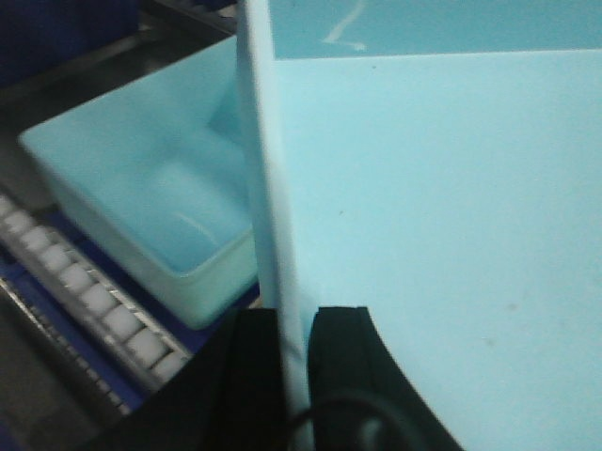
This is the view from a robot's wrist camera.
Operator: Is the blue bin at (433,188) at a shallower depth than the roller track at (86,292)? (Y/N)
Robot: Y.
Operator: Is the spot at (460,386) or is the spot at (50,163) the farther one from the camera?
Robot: The spot at (50,163).
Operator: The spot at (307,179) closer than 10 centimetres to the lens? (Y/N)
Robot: N.
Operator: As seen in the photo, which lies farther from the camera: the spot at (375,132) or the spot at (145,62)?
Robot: The spot at (145,62).
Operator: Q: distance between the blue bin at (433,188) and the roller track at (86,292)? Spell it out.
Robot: Thirty-six centimetres.
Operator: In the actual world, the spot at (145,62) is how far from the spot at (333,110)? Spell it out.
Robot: Fifty-eight centimetres.
